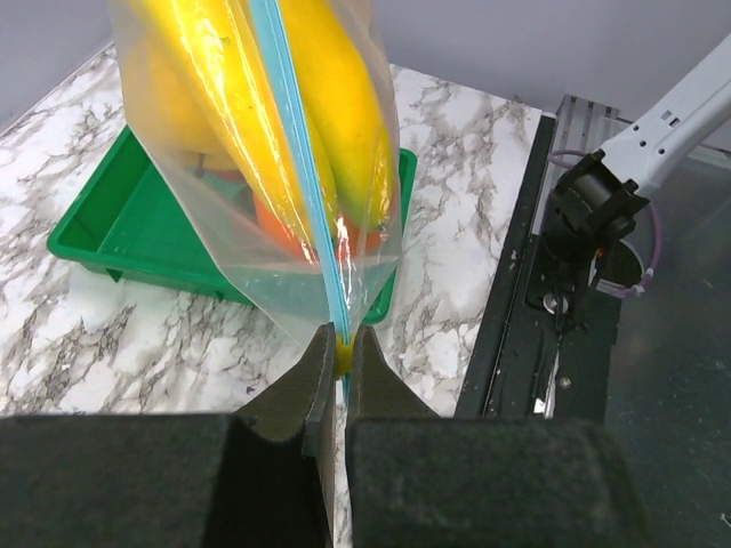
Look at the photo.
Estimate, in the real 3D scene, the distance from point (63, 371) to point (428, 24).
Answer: About 0.712 m.
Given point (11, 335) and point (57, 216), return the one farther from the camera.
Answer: Point (57, 216).
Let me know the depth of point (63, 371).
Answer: About 0.468 m.
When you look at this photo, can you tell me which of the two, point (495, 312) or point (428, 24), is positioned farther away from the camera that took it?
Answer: Point (428, 24).
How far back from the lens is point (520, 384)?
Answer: About 0.500 m.
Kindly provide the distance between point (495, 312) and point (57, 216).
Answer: About 0.562 m.
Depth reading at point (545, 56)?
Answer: About 0.702 m.
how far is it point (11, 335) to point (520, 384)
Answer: About 0.562 m.
